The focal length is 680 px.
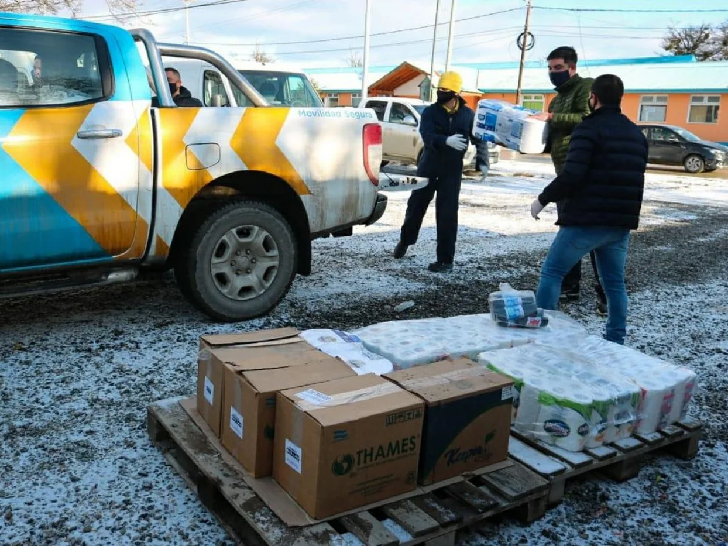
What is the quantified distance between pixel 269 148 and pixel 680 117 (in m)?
37.9

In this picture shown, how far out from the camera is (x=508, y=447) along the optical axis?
282 centimetres

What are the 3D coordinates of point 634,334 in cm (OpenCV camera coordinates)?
(204, 46, 513)

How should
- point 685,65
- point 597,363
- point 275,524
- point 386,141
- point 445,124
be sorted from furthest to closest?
point 685,65
point 386,141
point 445,124
point 597,363
point 275,524

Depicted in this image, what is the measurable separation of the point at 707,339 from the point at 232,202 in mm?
3635

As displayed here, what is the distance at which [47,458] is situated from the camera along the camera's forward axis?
2956 mm

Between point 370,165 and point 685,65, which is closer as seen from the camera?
point 370,165

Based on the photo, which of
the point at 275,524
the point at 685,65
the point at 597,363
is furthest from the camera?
the point at 685,65

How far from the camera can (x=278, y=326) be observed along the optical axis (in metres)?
4.81

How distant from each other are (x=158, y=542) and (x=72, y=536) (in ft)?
1.01

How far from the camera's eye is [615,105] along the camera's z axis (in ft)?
13.3

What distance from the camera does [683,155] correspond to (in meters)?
22.4

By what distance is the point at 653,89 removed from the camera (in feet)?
122

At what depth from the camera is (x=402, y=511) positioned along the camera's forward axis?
2389 millimetres

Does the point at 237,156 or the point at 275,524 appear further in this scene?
the point at 237,156

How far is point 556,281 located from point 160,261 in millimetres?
2550

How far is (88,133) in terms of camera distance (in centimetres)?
392

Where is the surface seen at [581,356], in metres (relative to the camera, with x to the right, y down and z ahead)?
(1.07, 0.41, 3.33)

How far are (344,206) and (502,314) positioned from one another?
5.96 feet

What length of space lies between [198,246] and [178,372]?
36.2 inches

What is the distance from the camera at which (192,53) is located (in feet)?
15.9

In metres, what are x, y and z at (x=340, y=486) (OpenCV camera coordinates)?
(-0.08, 0.73, 2.32)

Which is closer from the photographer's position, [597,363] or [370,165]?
[597,363]
